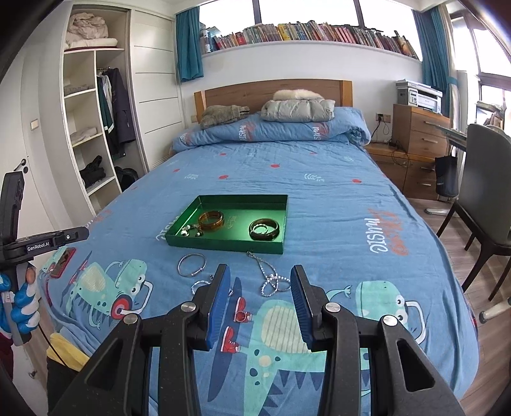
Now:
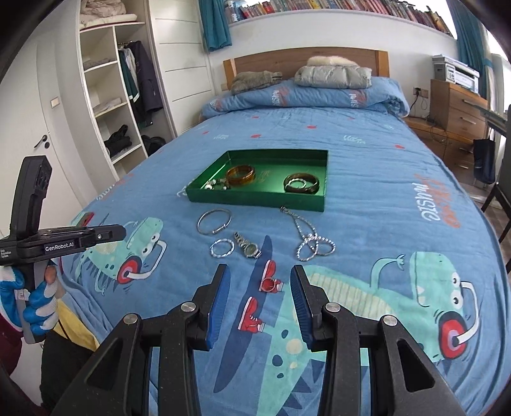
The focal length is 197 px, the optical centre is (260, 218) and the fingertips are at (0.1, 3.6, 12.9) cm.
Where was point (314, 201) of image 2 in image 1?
[275, 246]
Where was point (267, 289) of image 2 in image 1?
[240, 320]
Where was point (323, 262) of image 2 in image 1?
[282, 297]
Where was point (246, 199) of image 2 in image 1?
[217, 244]
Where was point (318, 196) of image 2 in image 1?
[277, 242]
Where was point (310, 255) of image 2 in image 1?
[272, 291]
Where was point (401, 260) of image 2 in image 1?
[348, 290]
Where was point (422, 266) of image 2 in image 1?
[367, 293]
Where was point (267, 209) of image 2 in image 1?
[235, 253]
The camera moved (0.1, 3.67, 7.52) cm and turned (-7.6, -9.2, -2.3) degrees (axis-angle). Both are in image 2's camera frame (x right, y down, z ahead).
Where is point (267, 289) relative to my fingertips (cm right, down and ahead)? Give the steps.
Same point in image 1: (240, 320)
Lens distortion: too large to triangulate
Depth ≈ 25.1 cm
Right of the camera ≈ 1.0 cm
Down from the camera ≈ 9.5 cm
From the fingertips = (right, down, depth) − fingertips = (1.0, 9.5, 25.1) − (0.1, 3.6, 12.9) = (0.9, 5.9, 12.2) cm
Would closing now pinch that exact spot? no
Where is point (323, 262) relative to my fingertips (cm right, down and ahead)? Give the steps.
Same point in image 1: (282, 297)
Lens distortion: too large to triangulate
Depth ≈ 26.3 cm
Right of the camera ≈ 8.9 cm
Down from the camera ≈ 6.2 cm
From the fingertips = (right, down, depth) − fingertips = (8.9, 6.2, 26.3) − (0.1, 3.6, 12.9) = (8.8, 2.6, 13.4) cm
Would closing now pinch that exact spot? no
